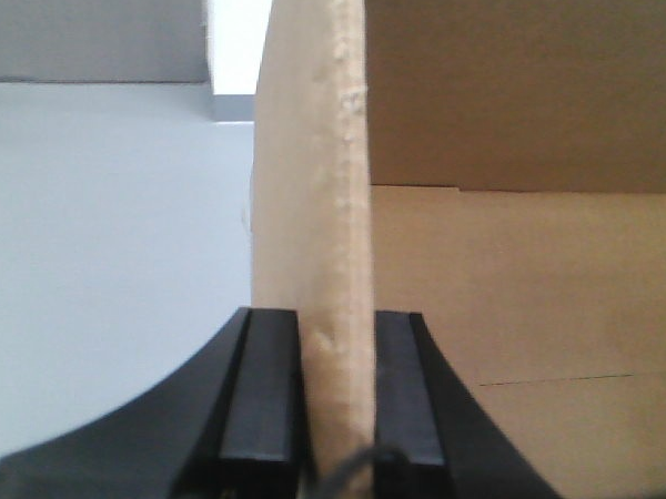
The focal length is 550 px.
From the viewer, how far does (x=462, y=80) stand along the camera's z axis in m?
0.261

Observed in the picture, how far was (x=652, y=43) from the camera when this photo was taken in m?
0.252

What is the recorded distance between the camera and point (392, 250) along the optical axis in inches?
14.01

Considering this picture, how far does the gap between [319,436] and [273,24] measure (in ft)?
0.516

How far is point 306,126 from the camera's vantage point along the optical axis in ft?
0.377

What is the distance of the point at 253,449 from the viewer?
0.245 feet

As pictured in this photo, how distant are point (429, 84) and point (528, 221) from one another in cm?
16.6

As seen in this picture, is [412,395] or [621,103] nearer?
[412,395]

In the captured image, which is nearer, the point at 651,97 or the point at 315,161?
the point at 315,161

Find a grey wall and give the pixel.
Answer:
(89, 32)

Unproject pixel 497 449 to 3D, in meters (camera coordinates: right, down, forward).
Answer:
(0.021, 0.026, 0.073)

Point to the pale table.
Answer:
(100, 232)

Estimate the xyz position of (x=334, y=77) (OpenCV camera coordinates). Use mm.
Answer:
(0, -32, 100)

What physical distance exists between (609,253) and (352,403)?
0.359 m

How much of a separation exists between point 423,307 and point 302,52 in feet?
0.815

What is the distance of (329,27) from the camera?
0.103 metres

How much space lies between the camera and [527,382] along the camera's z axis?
1.125 ft

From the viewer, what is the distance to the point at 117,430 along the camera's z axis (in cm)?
6.8

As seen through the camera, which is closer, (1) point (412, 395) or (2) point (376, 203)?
(1) point (412, 395)
